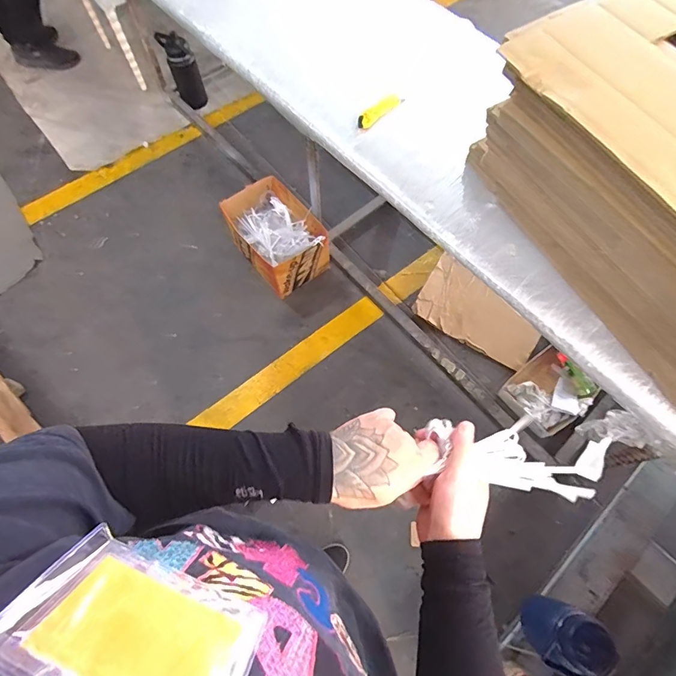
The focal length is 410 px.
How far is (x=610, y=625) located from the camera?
1.051 meters

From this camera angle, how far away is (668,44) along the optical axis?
618mm

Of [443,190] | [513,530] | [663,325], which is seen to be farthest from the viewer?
[513,530]

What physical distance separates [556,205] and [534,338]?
2.906 ft

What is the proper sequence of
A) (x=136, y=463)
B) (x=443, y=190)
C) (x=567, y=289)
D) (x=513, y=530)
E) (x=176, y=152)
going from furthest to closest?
(x=176, y=152)
(x=513, y=530)
(x=443, y=190)
(x=567, y=289)
(x=136, y=463)

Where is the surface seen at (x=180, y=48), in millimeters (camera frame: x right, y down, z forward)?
(-692, -1269, 1811)

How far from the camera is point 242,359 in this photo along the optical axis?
1.569m

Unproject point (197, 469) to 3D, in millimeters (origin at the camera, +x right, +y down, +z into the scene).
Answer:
(-117, 109, 342)

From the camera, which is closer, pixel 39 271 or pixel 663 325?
pixel 663 325

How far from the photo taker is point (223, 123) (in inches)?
79.66

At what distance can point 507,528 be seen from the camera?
131.0 centimetres

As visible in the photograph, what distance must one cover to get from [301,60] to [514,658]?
1.832 m

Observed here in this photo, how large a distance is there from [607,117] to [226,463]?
646 mm

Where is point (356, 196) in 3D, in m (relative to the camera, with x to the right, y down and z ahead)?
(0.075, -0.581, 1.696)

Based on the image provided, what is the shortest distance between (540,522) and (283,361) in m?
0.993

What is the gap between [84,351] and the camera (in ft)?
5.109

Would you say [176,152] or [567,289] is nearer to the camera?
[567,289]

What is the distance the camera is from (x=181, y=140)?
6.364ft

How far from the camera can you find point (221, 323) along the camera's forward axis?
5.248ft

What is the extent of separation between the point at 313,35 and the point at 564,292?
1231 millimetres

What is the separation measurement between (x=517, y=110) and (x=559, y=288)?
1.110ft

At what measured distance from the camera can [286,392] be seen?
1514 millimetres

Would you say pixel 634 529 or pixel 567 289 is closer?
pixel 567 289
